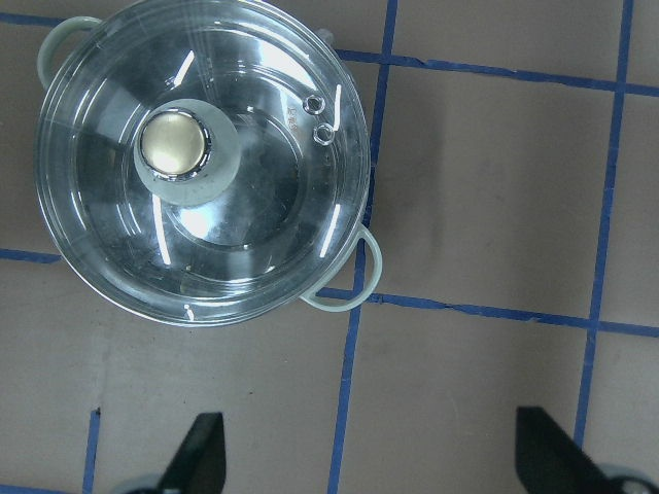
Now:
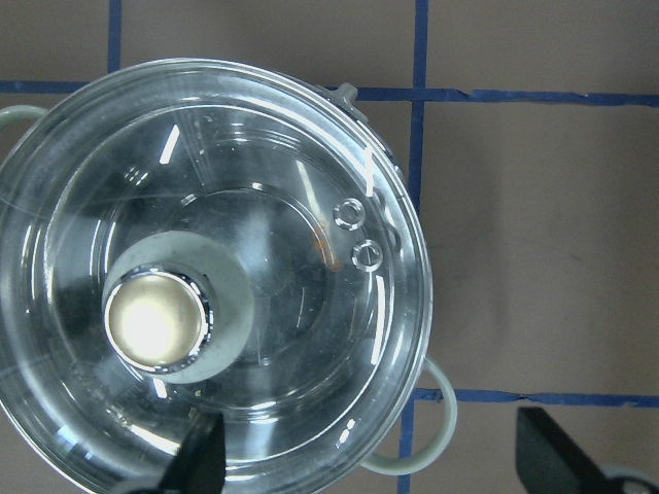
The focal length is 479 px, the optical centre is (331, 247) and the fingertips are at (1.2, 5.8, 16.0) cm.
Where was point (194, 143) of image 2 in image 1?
[206, 71]
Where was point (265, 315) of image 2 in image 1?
[248, 206]
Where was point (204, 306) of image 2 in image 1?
[206, 141]
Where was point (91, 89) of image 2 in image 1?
[139, 5]
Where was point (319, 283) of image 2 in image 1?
[292, 184]
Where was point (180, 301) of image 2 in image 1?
[191, 134]
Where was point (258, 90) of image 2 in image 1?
[258, 18]
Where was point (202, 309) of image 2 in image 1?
[205, 142]
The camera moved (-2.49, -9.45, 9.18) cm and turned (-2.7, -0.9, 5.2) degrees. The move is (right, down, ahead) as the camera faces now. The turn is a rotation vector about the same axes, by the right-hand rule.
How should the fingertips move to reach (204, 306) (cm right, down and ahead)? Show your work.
Same point in image 1: (206, 141)
Lens distortion: small
Without the rotation = (206, 141) rotated by (2.7, 0.9, -5.2) degrees = (202, 129)
Disparity in y = 129 − 306 = -177 px
Pixels from centre = 129 − 247 = -118 px
Depth = (focal length × move down − pixels from centre × move ahead) / disparity = (479 × (-9.45) − (-118) × 9.18) / (-177) = (-4526.55 − (-1083.24)) / (-177) = -3443.31 / (-177) = 19.5 cm
Right of the camera = (x − centre x) × depth / focal length = (204 − 331) × 19.5 / 479 = -5.2 cm
Down from the camera = (y − centre y) × depth / focal length = (306 − 247) × 19.5 / 479 = 2.4 cm
Offset = (right, down, depth) − fingertips = (-5.2, 2.4, 19.5) − (1.2, 5.8, 16.0) = (-6.4, -3.4, 3.5) cm
Between the fingers? no
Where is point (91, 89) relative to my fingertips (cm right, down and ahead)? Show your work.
Same point in image 1: (139, 5)
Lens distortion: small
Without the rotation = (139, 5) rotated by (2.7, 0.9, -5.2) degrees = (121, -4)
Disparity in y = -4 − 89 = -93 px
Pixels from centre = -4 − 247 = -251 px
Depth = (focal length × move down − pixels from centre × move ahead) / disparity = (479 × (-9.45) − (-251) × 9.18) / (-93) = (-4526.55 − (-2304.18)) / (-93) = -2222.37 / (-93) = 23.9 cm
Right of the camera = (x − centre x) × depth / focal length = (91 − 331) × 23.9 / 479 = -12.0 cm
Down from the camera = (y − centre y) × depth / focal length = (89 − 247) × 23.9 / 479 = -7.9 cm
Offset = (right, down, depth) − fingertips = (-12.0, -7.9, 23.9) − (1.2, 5.8, 16.0) = (-13.2, -13.7, 7.9) cm
Between the fingers? no
